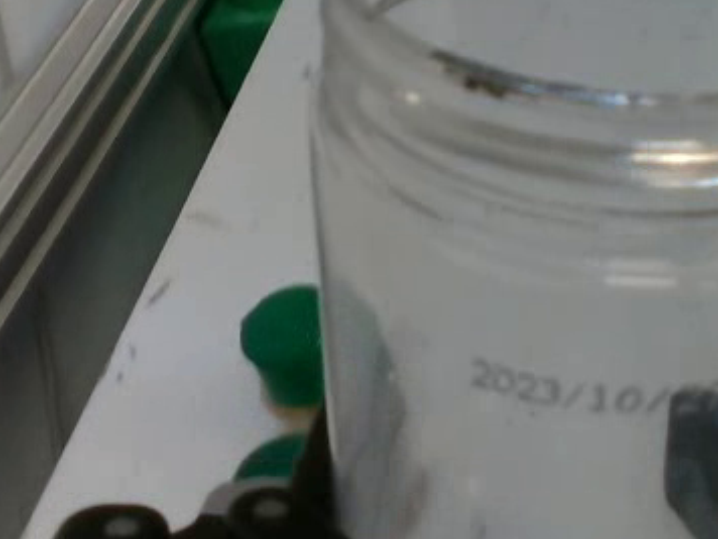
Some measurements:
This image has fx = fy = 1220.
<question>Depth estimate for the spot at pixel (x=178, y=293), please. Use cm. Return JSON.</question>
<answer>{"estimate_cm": 59}</answer>
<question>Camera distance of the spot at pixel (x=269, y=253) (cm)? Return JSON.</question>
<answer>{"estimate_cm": 59}</answer>
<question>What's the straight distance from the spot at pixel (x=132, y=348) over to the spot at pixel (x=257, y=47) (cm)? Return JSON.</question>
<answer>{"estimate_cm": 50}</answer>
